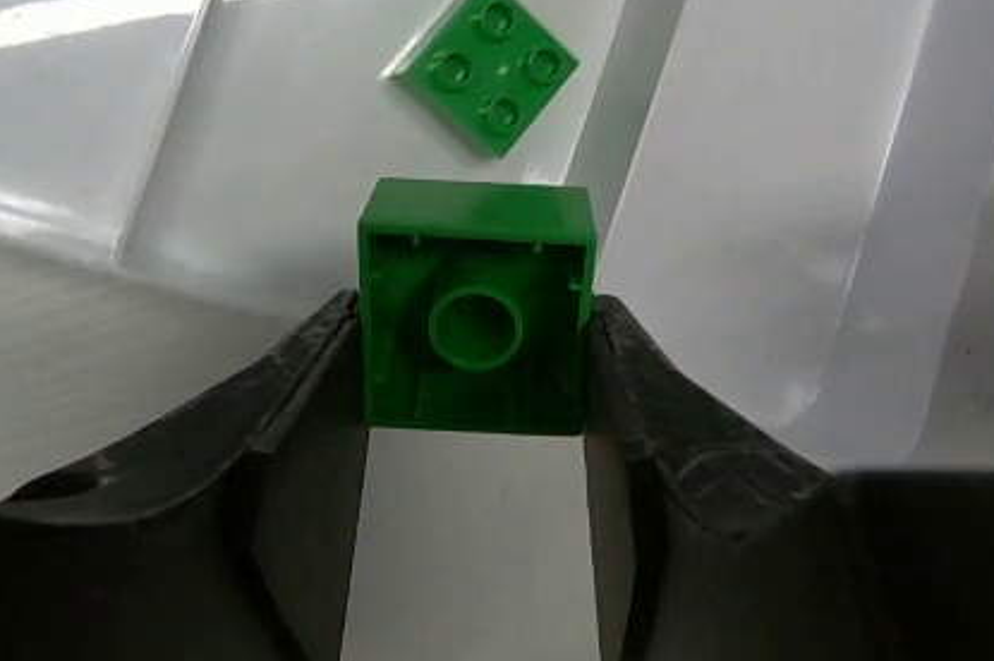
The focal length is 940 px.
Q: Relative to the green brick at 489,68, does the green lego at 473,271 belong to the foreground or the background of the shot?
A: the foreground
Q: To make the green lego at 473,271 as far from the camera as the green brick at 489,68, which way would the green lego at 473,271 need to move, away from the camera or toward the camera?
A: away from the camera
